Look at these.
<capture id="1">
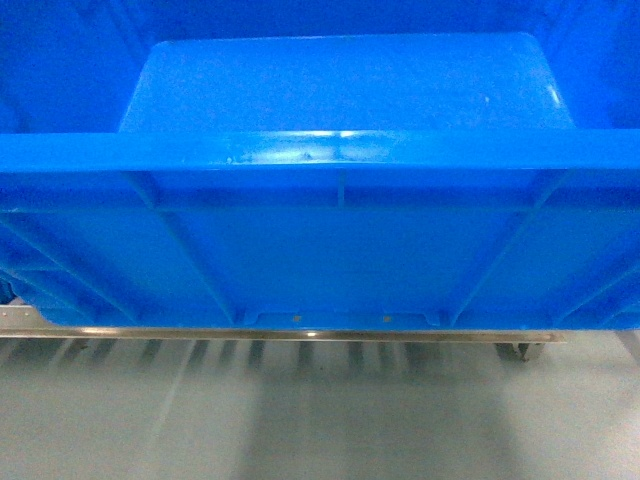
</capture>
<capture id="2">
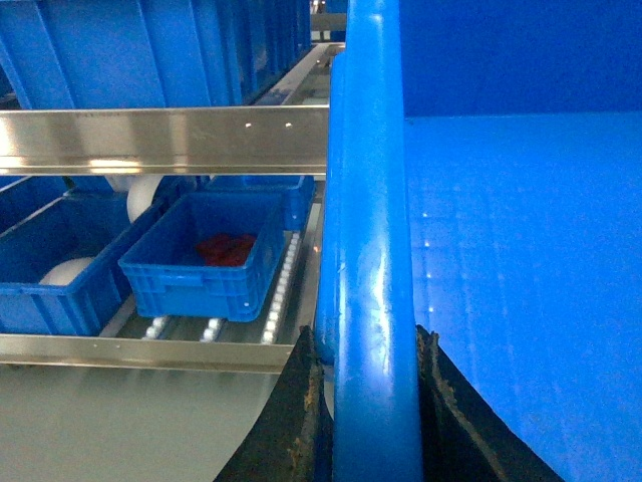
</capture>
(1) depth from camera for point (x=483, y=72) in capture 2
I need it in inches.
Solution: Around 10.5 inches.
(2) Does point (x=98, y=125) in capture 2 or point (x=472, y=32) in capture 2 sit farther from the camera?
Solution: Point (x=98, y=125) in capture 2.
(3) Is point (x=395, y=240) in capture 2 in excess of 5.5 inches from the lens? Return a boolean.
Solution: False
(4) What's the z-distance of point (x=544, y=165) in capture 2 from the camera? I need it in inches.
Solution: Around 10.9 inches.
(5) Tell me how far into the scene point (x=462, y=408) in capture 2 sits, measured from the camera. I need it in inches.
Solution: Around 2.7 inches.
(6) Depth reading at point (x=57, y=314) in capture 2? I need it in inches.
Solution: Around 34.5 inches.
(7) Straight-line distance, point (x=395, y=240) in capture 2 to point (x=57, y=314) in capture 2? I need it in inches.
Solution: Around 39.5 inches.
